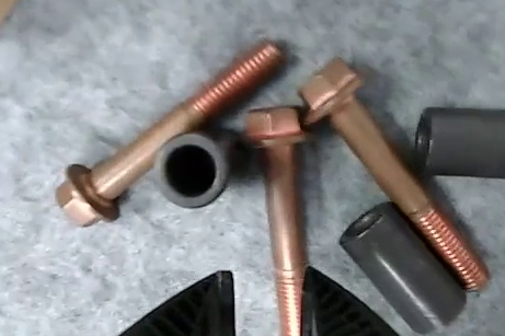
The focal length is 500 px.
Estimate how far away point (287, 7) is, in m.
0.142
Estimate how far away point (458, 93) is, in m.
0.140
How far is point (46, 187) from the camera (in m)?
0.163
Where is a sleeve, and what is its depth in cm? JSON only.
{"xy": [192, 170], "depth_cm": 14.1}
